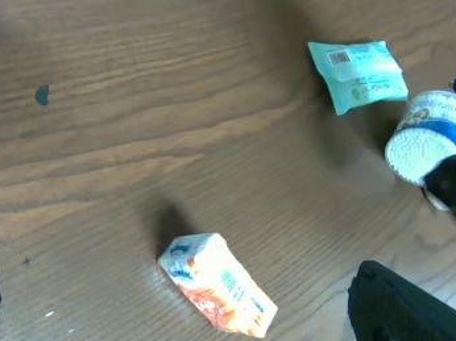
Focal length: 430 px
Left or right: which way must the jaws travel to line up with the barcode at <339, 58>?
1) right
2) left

1)

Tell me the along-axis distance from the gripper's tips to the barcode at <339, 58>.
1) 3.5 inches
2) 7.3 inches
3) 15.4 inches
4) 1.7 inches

3)

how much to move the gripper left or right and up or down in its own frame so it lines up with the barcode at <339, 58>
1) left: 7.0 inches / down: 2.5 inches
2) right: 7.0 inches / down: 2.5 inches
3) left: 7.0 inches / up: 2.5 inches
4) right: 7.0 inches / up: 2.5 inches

2)

